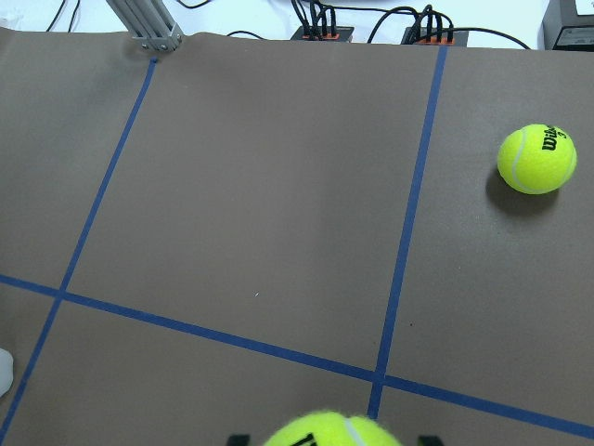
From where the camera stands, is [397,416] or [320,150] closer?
[397,416]

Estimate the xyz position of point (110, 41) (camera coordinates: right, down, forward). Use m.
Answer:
(-0.292, -0.282, 0.669)

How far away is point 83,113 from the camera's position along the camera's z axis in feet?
2.061

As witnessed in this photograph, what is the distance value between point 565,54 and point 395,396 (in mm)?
426

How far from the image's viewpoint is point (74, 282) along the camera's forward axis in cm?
53.1

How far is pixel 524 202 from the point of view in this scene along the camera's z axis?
1.457 ft

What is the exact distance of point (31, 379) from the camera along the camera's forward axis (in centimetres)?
49.7

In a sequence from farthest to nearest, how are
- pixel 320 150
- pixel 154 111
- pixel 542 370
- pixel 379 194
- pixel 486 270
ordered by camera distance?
pixel 154 111, pixel 320 150, pixel 379 194, pixel 486 270, pixel 542 370

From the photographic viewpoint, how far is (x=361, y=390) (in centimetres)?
41.6

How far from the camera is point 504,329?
407 mm

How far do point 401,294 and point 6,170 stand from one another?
581 mm

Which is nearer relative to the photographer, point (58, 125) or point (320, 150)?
point (320, 150)

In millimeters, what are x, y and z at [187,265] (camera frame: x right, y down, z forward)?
(-129, 52, 504)

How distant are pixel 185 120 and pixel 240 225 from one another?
0.182 meters

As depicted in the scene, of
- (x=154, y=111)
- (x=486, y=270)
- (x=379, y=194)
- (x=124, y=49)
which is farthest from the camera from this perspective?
(x=124, y=49)

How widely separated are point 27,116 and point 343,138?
1.614 ft

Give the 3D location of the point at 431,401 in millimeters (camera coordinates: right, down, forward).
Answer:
(125, 168, 399)

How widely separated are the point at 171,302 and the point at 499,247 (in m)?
0.361

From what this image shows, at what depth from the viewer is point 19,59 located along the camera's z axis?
27.72 inches

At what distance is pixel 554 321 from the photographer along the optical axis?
15.74 inches

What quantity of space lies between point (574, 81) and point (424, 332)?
32.8 cm

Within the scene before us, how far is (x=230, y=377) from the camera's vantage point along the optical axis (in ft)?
1.470
